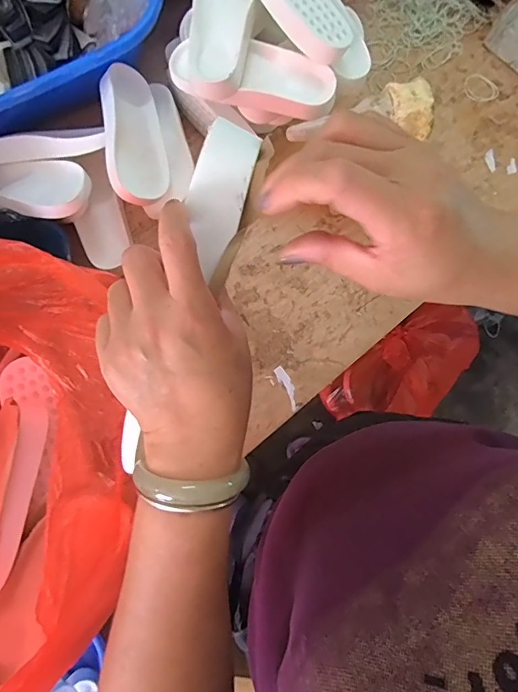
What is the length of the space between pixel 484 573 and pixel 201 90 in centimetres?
67.4

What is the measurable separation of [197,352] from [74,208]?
51.4 cm

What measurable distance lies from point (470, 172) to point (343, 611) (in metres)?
0.80

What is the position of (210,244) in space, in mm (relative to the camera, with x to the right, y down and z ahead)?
(-29, -61, 261)

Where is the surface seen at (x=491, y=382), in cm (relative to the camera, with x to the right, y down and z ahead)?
(75.2, 11.9, 141.0)

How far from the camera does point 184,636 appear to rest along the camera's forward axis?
24.9 cm

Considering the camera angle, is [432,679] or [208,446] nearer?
[432,679]

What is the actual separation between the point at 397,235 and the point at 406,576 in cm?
15.8

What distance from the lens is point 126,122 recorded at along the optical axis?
671 millimetres

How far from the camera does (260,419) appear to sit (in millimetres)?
679

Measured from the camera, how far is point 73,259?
679 mm

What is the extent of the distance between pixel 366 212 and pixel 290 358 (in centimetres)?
52.2

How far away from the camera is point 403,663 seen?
173mm

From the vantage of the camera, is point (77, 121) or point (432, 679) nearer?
point (432, 679)

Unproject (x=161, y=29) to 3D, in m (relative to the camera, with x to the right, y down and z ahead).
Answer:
(-0.195, -0.635, 0.875)

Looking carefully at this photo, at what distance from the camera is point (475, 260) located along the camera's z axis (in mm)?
220

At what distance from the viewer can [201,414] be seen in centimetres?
24.2

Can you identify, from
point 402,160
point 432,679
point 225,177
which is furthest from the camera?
point 225,177

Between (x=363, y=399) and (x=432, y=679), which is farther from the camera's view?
(x=363, y=399)

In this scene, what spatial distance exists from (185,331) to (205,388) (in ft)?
0.11

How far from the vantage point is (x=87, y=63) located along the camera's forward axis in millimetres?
645

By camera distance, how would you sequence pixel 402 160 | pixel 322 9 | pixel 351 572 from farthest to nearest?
pixel 322 9 > pixel 351 572 > pixel 402 160

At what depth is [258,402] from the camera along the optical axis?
687 millimetres
